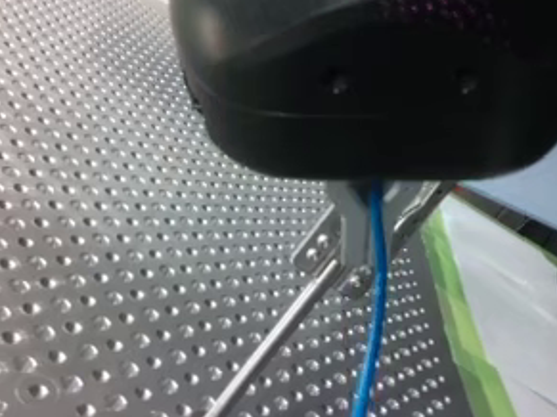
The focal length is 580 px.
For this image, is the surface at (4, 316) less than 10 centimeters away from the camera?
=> No
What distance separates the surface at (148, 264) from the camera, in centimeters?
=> 34.0 centimeters
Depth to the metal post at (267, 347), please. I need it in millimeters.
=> 237 millimeters
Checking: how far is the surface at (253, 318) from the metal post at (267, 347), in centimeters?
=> 11.6 centimeters
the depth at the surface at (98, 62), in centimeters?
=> 52.6 centimeters
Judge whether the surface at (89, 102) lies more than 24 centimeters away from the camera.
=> Yes
